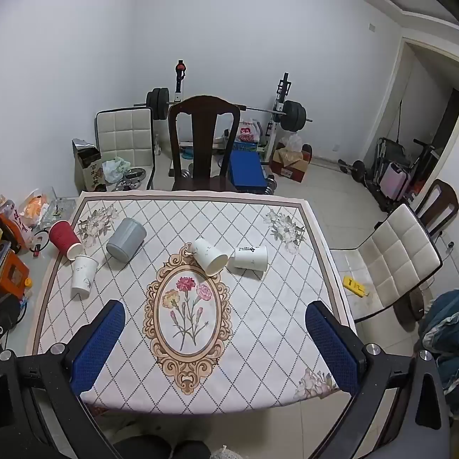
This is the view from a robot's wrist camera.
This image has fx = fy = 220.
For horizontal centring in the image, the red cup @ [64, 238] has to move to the right.
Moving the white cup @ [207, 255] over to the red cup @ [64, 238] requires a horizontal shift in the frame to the left.
